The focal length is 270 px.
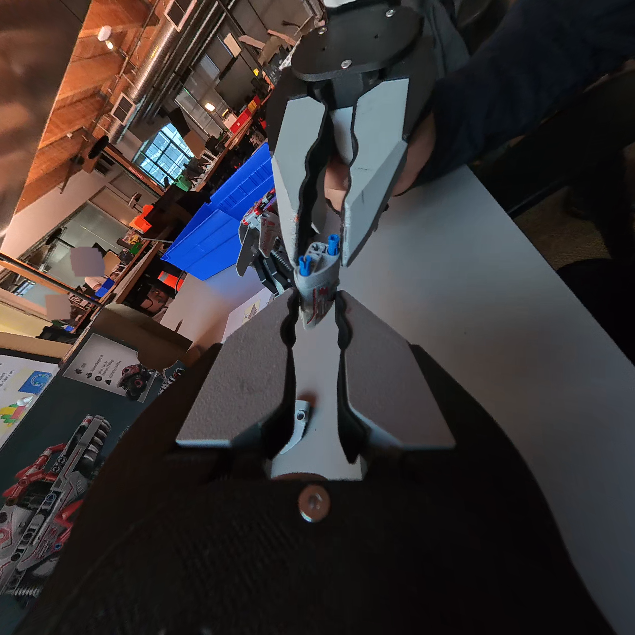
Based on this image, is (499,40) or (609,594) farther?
(499,40)

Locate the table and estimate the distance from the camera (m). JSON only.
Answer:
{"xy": [481, 275], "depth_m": 0.181}

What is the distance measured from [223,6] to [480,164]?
423.5 cm

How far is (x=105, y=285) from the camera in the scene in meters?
3.853

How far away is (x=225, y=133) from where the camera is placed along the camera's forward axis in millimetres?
4780

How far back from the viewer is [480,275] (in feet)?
0.597

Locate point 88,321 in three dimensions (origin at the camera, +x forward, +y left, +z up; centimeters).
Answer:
(368.5, 317.2, -5.3)

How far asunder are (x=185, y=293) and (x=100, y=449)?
54.5 cm

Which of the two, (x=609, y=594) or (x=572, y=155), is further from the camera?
(x=572, y=155)

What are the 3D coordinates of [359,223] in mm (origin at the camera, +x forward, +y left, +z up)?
(123, -20, 43)

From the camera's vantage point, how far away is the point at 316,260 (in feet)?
0.409

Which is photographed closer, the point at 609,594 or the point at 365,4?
the point at 609,594

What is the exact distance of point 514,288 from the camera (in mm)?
162

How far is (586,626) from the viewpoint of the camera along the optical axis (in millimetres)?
40

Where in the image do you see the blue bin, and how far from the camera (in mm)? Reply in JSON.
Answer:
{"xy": [227, 223], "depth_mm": 456}

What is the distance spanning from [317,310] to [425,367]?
0.222ft

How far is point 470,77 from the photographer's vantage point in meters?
0.236

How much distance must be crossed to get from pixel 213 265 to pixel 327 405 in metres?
0.488

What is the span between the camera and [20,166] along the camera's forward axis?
387.2 centimetres
